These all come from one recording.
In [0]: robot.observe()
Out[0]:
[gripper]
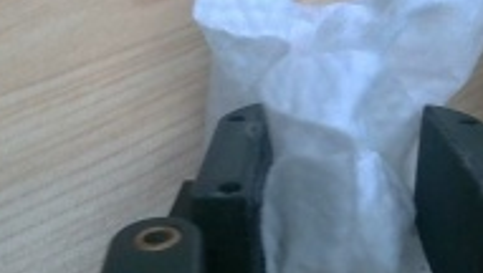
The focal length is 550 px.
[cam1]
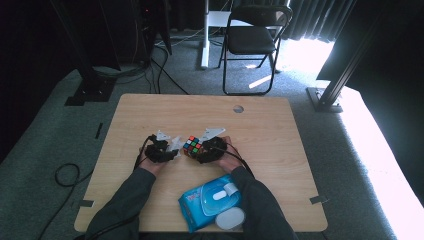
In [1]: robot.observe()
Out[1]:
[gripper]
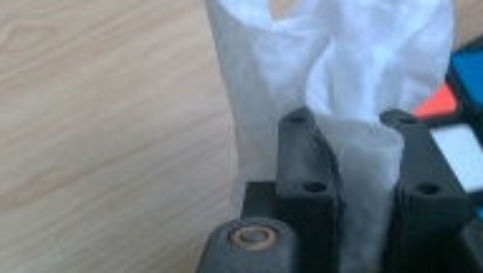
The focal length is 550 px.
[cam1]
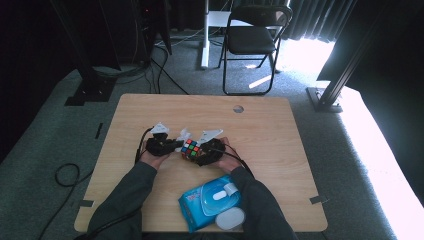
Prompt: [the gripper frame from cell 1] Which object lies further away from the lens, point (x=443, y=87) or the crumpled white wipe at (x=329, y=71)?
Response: point (x=443, y=87)

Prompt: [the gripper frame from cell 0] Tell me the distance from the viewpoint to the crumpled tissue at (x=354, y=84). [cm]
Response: approx. 8.8 cm

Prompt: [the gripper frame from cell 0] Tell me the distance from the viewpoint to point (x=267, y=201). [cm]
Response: approx. 8.4 cm

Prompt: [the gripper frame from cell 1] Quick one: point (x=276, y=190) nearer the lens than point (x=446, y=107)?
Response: yes

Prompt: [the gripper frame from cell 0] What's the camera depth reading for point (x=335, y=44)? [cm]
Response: approx. 9.5 cm

